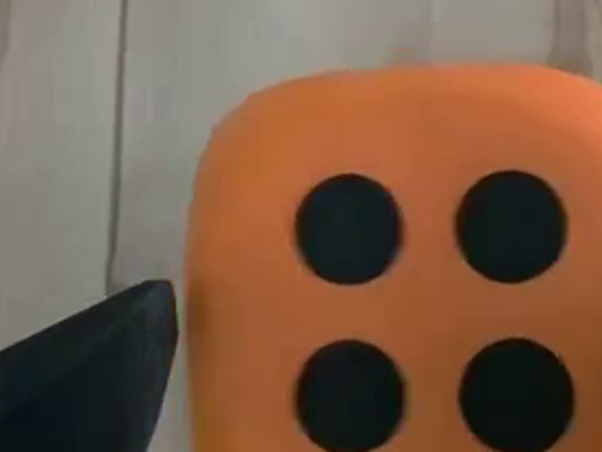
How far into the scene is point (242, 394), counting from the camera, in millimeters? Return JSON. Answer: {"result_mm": 111}
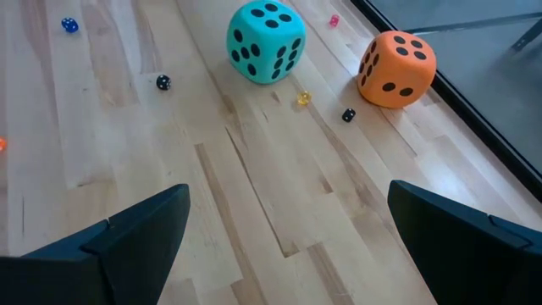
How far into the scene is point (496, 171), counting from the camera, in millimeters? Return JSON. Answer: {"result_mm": 387}
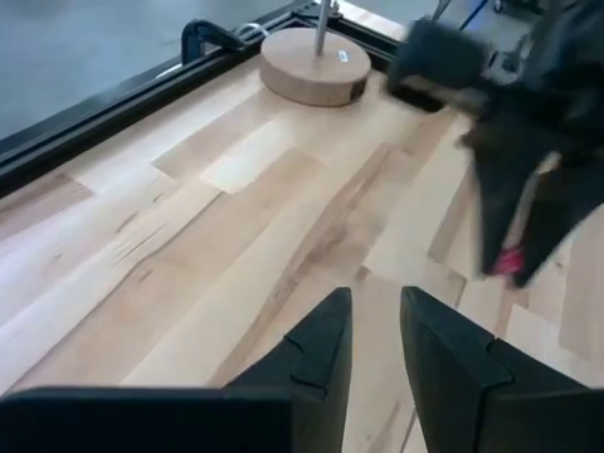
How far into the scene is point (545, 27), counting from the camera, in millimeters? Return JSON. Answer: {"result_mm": 195}
